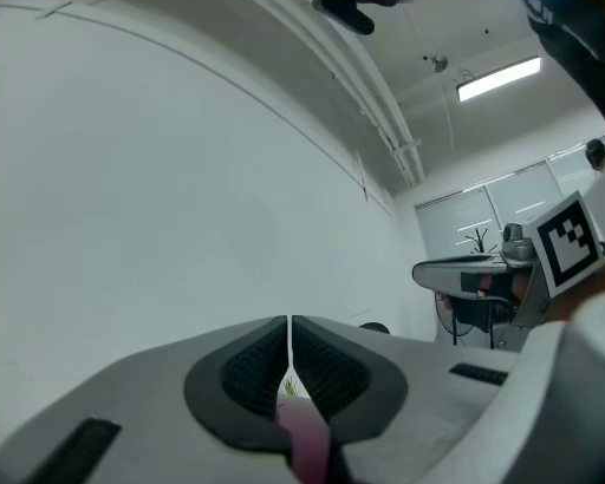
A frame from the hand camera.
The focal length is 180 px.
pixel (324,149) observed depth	1.186 m
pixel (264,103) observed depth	0.807 m
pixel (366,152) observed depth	2.119 m
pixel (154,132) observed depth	0.380 m
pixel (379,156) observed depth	2.684 m
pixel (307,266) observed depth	0.774 m
